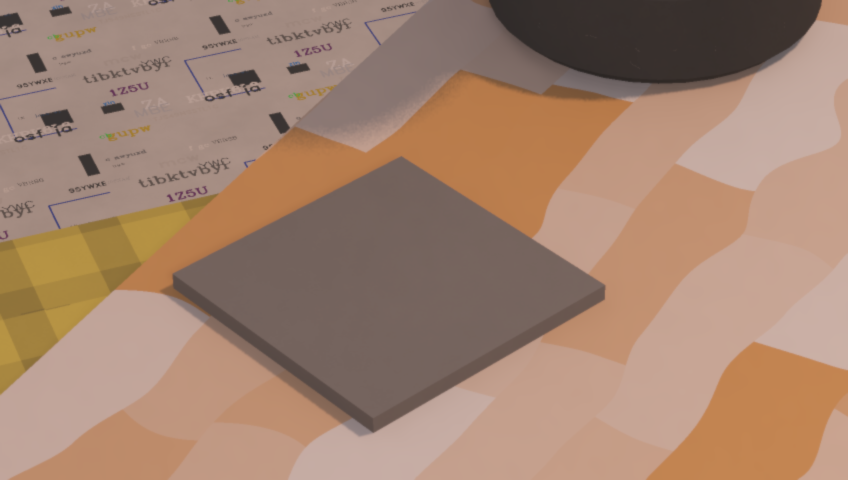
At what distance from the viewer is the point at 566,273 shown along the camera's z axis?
2.579ft

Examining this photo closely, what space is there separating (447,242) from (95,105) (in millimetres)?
1589

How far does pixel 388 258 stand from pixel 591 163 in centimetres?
7.7

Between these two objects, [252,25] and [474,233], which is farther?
[252,25]

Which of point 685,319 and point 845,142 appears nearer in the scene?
point 685,319

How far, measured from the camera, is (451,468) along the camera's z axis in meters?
0.73

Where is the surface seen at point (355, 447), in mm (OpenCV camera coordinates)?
(-17, 52, 737)

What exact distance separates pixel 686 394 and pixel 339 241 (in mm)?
109

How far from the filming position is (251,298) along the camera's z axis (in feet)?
2.55

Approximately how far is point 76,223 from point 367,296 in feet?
4.83

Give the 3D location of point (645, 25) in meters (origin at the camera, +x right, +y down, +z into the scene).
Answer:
(0.064, -0.062, 0.853)

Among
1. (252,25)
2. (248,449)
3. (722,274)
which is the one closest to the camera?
(248,449)

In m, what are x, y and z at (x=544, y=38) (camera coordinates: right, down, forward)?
(0.036, -0.060, 0.871)

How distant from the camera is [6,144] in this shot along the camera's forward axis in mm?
2316

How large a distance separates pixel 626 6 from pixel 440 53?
0.210 ft

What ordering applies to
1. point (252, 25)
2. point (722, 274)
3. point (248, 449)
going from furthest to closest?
point (252, 25) > point (722, 274) > point (248, 449)

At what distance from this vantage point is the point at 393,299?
77.8 cm

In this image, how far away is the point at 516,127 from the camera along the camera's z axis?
2.792ft

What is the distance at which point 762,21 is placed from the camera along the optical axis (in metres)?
0.86

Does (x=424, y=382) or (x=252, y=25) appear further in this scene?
(x=252, y=25)

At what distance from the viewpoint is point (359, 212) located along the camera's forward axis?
2.656ft

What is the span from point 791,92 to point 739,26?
2.6cm

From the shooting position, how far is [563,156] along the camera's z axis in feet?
2.75
